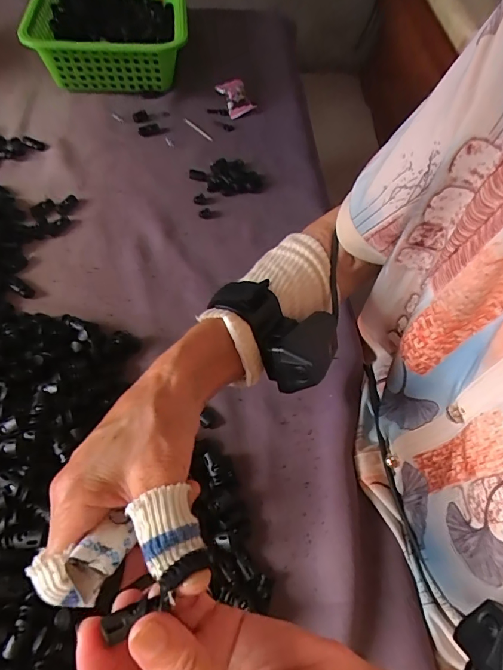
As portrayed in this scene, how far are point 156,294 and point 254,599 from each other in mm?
289

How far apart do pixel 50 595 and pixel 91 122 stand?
0.578 metres

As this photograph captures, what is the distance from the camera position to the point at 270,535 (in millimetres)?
320

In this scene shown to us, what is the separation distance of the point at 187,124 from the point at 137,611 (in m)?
0.588

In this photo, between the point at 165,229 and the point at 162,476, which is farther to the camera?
the point at 165,229

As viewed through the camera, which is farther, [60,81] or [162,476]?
[60,81]

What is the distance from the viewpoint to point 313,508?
0.333m

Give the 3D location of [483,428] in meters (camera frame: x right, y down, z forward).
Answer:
(0.136, 0.055, 0.240)

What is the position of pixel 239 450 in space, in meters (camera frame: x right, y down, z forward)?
(-0.010, 0.100, 0.354)

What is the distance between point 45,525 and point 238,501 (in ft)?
0.454

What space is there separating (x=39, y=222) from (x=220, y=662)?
17.91 inches

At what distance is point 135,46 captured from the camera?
53.6 cm

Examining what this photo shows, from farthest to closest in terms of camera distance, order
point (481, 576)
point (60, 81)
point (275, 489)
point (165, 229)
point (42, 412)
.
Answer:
point (60, 81) > point (165, 229) > point (275, 489) > point (42, 412) > point (481, 576)

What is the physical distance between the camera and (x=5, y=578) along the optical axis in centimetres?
26.6

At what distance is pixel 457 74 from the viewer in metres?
0.229

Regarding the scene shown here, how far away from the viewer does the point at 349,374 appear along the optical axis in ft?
1.280

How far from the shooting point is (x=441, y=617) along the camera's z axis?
294 millimetres

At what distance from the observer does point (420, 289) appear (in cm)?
31.8

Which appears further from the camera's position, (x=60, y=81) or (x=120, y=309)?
(x=60, y=81)

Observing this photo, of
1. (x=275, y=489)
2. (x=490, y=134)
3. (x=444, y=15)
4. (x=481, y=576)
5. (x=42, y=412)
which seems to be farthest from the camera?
(x=444, y=15)

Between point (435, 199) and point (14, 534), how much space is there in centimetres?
35.0

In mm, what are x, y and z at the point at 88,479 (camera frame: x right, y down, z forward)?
(-76, 68, 191)

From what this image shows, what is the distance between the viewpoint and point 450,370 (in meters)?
0.278
